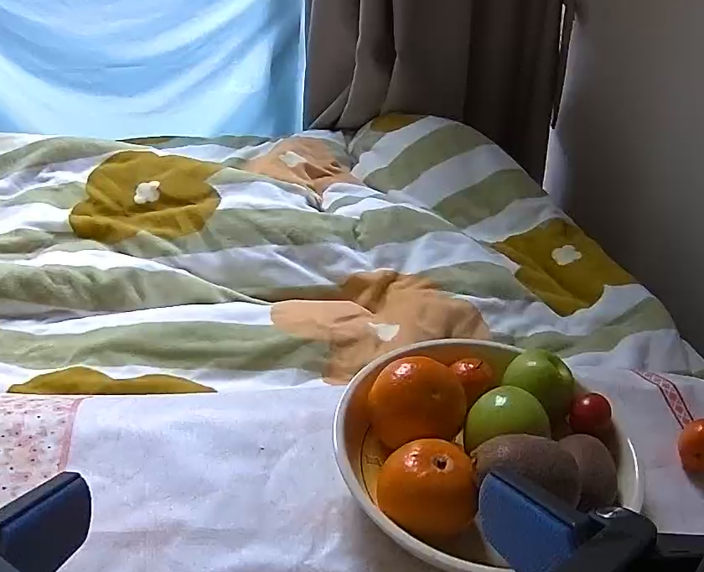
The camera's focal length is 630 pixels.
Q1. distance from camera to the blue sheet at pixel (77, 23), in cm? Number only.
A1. 133.9

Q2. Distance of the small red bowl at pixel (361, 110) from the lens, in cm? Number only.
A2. No small red bowl in this image.

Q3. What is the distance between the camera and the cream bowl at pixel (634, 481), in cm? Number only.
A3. 35.0

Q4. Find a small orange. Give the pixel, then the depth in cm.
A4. (701, 444), 39.7 cm

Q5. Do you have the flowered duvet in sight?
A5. Yes.

